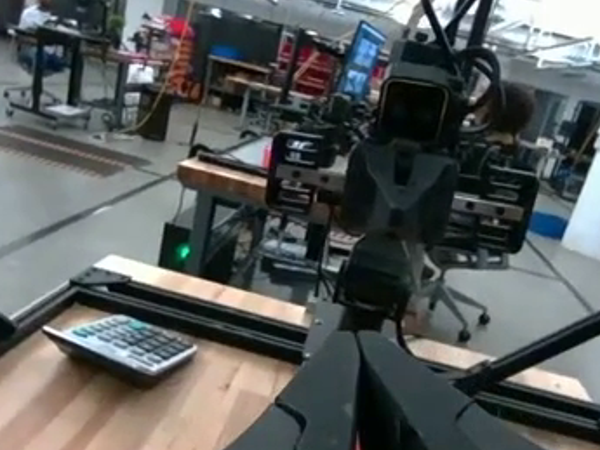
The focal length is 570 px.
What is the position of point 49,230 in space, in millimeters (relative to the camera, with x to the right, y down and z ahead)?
(-1486, 35, 3374)

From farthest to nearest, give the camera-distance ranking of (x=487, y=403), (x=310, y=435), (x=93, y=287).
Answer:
(x=93, y=287) > (x=487, y=403) > (x=310, y=435)

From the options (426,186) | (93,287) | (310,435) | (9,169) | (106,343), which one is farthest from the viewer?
(9,169)

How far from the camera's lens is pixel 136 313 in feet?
2.406

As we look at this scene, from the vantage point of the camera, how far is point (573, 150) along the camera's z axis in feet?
17.173

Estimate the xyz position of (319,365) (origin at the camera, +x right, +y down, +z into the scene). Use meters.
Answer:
(0.003, 0.022, 0.087)

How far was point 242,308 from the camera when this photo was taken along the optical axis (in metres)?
0.822

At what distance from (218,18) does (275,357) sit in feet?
16.442

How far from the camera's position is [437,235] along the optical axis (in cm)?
40.0

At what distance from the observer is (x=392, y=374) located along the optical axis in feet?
0.272

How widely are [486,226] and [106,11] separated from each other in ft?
18.005

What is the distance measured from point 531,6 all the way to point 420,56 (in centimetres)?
507.6

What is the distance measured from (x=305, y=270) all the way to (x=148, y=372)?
2327 millimetres

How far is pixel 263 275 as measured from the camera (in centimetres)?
291.5

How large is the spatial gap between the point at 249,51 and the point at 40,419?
507.5cm

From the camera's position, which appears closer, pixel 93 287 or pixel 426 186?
pixel 426 186

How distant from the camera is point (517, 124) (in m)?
0.445

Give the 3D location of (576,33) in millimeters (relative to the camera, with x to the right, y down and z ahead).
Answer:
(2347, -1617, 4799)

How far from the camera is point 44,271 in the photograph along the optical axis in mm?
2837

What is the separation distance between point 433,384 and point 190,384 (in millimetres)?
579

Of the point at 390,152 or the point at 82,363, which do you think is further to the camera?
the point at 82,363

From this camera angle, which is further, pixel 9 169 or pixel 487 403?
pixel 9 169

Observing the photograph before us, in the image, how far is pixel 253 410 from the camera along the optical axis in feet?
1.956
